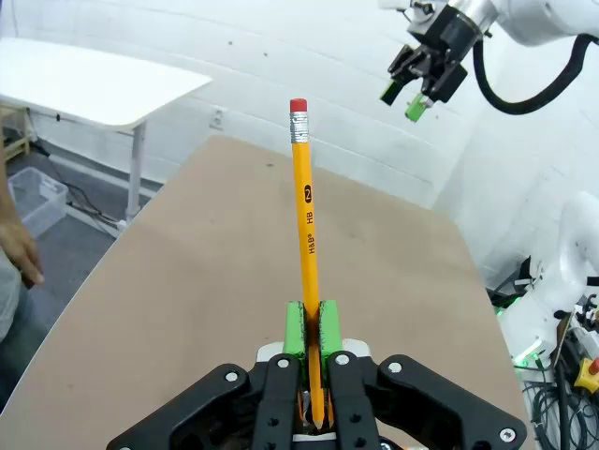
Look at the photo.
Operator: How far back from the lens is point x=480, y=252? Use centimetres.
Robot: Roughly 181.8 centimetres from the viewpoint.
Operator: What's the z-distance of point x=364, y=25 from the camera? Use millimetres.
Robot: Looks like 1301 millimetres.
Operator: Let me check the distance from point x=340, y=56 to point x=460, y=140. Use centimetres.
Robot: Somewhere around 70.3 centimetres.
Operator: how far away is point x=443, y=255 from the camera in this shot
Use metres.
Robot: Estimated at 0.609 metres.
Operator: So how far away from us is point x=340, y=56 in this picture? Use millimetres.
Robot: 1399 millimetres or so.
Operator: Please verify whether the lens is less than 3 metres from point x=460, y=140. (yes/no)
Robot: yes
